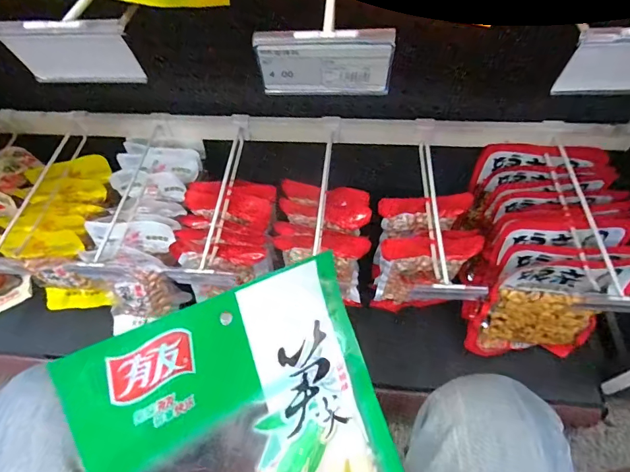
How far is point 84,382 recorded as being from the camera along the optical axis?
0.19m

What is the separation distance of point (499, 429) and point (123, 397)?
0.29 m

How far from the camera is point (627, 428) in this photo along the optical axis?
0.75 m

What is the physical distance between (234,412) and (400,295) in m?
0.45

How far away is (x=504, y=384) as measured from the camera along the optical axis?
0.38 m

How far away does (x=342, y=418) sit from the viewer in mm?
272

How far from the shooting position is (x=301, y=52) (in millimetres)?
244

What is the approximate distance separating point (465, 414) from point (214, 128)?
541 mm

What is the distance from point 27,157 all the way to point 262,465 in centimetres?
69.7

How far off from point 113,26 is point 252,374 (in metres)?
0.22

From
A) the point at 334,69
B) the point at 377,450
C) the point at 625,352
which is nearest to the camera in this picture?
the point at 334,69

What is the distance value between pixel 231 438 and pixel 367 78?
0.745 ft

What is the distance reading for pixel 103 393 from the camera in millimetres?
191

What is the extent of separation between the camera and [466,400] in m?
0.36

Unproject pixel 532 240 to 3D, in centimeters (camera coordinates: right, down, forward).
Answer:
(29.7, 0.7, 58.7)

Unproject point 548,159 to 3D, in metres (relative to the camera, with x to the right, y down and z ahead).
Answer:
(0.347, -0.114, 0.638)

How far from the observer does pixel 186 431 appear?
21.2 centimetres

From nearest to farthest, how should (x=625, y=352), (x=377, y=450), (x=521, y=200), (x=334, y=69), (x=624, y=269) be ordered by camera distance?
(x=334, y=69) → (x=377, y=450) → (x=624, y=269) → (x=521, y=200) → (x=625, y=352)

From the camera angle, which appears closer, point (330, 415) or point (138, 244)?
point (330, 415)

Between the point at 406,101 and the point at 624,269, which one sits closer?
the point at 624,269

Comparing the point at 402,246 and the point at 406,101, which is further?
the point at 406,101

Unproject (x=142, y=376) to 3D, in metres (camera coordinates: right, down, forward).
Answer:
(-0.086, 0.069, 0.200)

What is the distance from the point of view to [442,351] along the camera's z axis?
2.620ft
